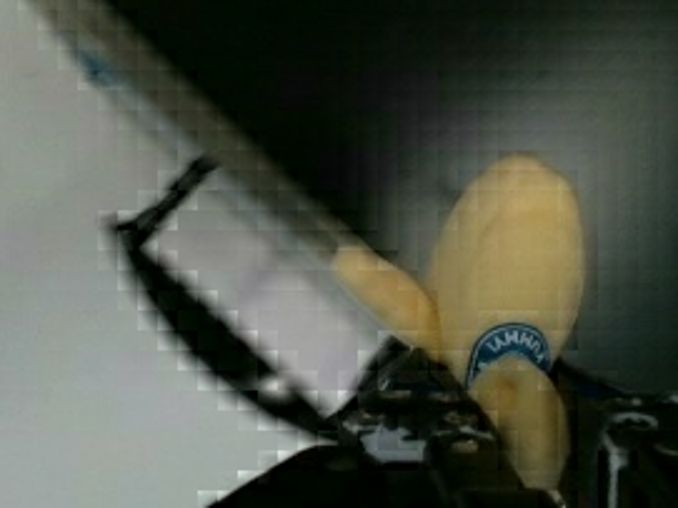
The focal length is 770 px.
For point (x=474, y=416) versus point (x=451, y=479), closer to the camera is point (x=451, y=479).
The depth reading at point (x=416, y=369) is 15.1 centimeters.
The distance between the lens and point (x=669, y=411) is 13.0 centimeters.
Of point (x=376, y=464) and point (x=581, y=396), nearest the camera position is point (x=376, y=464).
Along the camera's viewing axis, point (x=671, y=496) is 11.6 centimeters out.
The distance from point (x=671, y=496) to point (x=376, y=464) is 4.5 centimeters.
